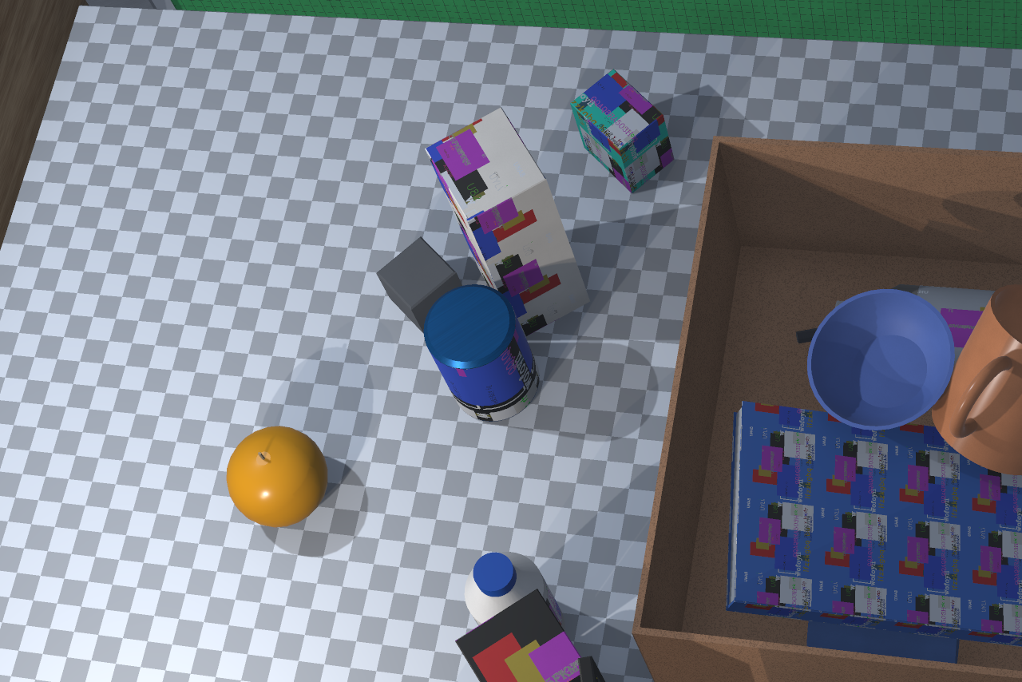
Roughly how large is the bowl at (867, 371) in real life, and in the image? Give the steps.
Actual span: about 10.8 cm
Edge pixels: (828, 412), (933, 306)
Apparent span = sqrt((933 - 828)^2 + (412 - 306)^2) = 149 px
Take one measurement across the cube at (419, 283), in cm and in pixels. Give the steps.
Actual span: about 5.4 cm
Edge pixels: (397, 305), (443, 260)
Apparent span = sqrt((443 - 397)^2 + (305 - 260)^2) = 64 px
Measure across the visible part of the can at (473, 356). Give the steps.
Actual span: about 7.2 cm
Edge pixels: (441, 373), (523, 332)
Apparent span = sqrt((523 - 441)^2 + (373 - 332)^2) = 92 px
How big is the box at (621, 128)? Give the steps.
Actual span: about 9.6 cm
Edge pixels: (584, 91), (661, 169)
Apparent span = sqrt((661 - 584)^2 + (169 - 91)^2) = 110 px
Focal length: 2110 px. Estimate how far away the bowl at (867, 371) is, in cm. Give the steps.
Distance = focal length * actual span / apparent span = 2110 * 10.8 / 149 = 152.9 cm
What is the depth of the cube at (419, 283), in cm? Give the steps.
Distance = focal length * actual span / apparent span = 2110 * 5.4 / 64 = 178.0 cm
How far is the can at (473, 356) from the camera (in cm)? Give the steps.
Distance = focal length * actual span / apparent span = 2110 * 7.2 / 92 = 165.1 cm
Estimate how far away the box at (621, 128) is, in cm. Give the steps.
Distance = focal length * actual span / apparent span = 2110 * 9.6 / 110 = 184.1 cm
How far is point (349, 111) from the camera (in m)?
1.903
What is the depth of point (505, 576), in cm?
153.4
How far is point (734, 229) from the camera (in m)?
1.718
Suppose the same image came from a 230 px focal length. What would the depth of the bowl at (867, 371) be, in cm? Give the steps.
Distance = focal length * actual span / apparent span = 230 * 10.8 / 149 = 16.7 cm
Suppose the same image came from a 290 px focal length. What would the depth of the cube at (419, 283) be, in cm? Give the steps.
Distance = focal length * actual span / apparent span = 290 * 5.4 / 64 = 24.5 cm
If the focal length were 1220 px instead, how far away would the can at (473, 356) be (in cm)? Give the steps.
Distance = focal length * actual span / apparent span = 1220 * 7.2 / 92 = 95.5 cm
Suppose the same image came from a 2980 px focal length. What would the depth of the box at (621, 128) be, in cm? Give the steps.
Distance = focal length * actual span / apparent span = 2980 * 9.6 / 110 = 260.1 cm
